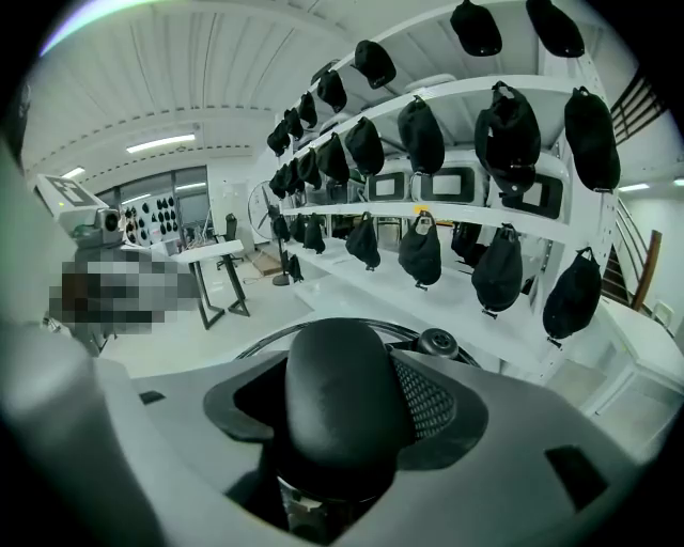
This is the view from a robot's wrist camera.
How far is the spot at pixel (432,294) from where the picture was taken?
about 70.6 centimetres
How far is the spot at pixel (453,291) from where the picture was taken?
about 70.9 centimetres
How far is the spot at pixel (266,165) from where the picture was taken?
about 369.4 centimetres
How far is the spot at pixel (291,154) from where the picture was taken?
about 119.1 centimetres
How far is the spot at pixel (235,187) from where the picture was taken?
about 323.8 centimetres
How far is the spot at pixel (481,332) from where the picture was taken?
about 44.6 centimetres
